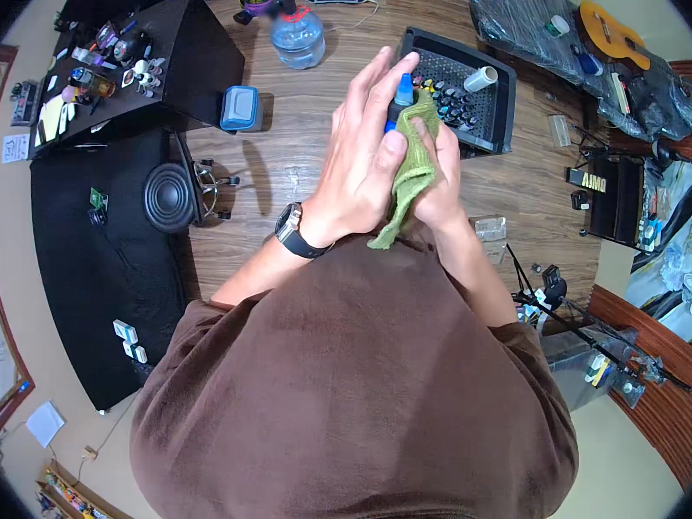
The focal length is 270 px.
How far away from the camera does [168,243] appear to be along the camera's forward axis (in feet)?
3.649

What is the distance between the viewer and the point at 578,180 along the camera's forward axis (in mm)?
1294

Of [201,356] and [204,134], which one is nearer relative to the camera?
[201,356]

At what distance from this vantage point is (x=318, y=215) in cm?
24.8

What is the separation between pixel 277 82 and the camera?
1191mm

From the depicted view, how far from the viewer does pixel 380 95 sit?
6.67 inches

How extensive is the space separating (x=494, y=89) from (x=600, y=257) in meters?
2.006

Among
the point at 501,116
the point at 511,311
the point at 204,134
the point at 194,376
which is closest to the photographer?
the point at 194,376

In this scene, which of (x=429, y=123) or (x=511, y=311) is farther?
(x=511, y=311)

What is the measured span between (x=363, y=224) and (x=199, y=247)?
1474 mm

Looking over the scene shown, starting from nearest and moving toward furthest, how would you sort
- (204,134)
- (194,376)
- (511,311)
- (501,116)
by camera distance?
1. (194,376)
2. (511,311)
3. (501,116)
4. (204,134)

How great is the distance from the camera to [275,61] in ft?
3.778

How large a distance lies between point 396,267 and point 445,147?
164 mm

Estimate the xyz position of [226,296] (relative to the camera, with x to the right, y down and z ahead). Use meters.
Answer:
(-0.149, 0.046, 0.309)

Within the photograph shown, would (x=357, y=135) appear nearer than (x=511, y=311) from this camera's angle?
Yes

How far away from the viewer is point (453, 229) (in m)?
0.248

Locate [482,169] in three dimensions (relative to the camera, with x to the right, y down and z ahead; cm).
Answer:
(81.7, -53.7, 138.7)

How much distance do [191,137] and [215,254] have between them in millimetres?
699

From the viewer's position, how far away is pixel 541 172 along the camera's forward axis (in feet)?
4.701

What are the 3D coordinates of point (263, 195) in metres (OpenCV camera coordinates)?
(-0.437, -0.335, 1.337)

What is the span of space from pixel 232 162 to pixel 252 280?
4.015ft

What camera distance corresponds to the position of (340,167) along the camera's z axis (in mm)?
219

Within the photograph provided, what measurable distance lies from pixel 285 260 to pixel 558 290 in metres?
2.120
